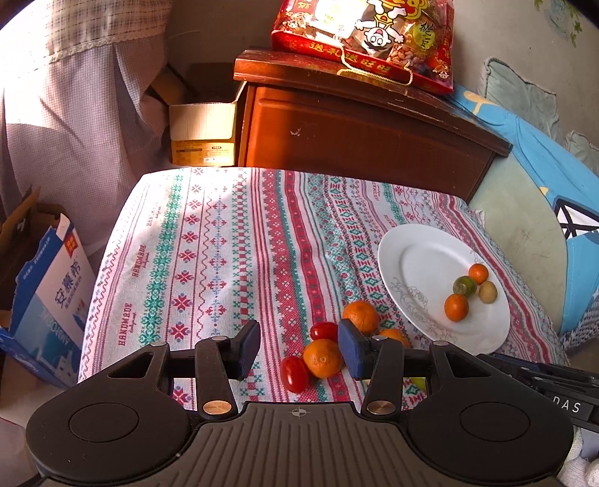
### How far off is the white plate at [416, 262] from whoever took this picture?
Close to 32.4 centimetres.

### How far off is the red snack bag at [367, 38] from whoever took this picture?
Close to 39.8 centimetres.

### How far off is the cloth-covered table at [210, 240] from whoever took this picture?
Close to 28.5 centimetres.

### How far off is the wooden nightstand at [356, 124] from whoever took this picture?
Close to 35.7 centimetres.

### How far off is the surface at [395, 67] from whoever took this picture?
Close to 44.3 centimetres.

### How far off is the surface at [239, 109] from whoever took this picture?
Close to 44.6 centimetres.

